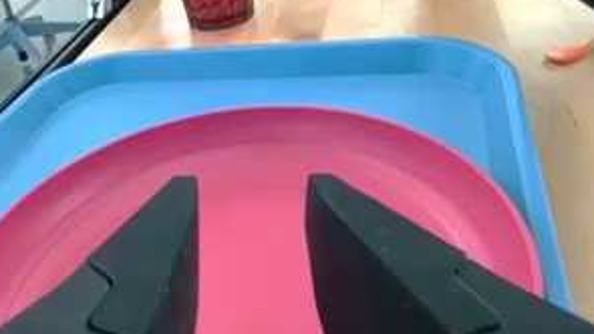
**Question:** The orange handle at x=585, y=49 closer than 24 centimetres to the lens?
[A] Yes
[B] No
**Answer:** [B] No

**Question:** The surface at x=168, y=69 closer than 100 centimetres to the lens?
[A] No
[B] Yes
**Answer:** [B] Yes

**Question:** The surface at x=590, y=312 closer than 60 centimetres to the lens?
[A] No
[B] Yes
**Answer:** [B] Yes

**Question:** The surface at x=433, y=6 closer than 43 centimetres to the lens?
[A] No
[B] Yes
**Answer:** [A] No

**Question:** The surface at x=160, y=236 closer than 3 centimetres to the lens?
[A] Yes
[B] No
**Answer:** [B] No

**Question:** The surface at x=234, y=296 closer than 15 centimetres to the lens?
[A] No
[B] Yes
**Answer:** [A] No

